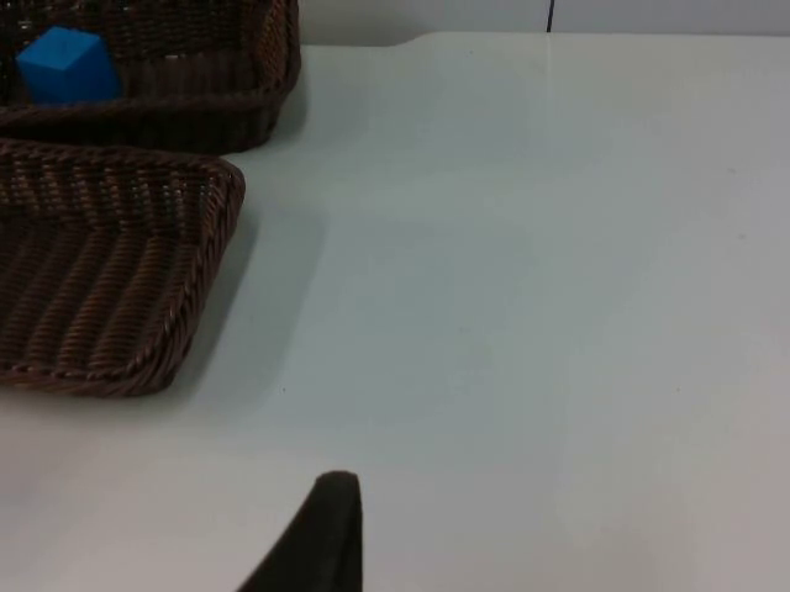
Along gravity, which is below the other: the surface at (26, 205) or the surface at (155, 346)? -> surface at (26, 205)
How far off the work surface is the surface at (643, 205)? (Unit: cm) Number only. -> 0.0
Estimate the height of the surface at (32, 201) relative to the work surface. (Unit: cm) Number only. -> 2.7
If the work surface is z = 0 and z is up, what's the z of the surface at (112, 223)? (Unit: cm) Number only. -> 1.8
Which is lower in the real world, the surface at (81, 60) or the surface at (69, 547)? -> surface at (69, 547)
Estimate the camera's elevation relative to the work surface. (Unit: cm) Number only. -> 38.6
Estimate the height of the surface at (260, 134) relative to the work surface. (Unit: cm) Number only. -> 1.7
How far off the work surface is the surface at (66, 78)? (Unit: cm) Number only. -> 6.2
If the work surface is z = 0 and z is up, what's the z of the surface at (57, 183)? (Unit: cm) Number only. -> 4.3
